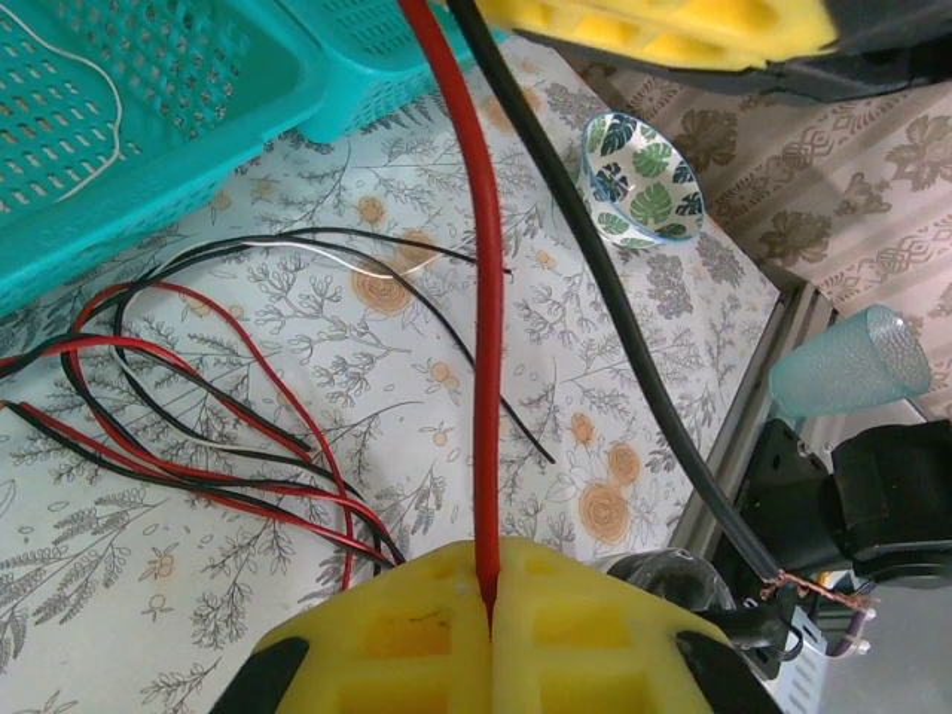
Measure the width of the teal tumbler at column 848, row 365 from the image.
Roughly 7.4 centimetres
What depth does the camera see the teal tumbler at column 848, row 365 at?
Roughly 45.1 centimetres
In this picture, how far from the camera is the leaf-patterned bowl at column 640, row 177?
Roughly 49.9 centimetres
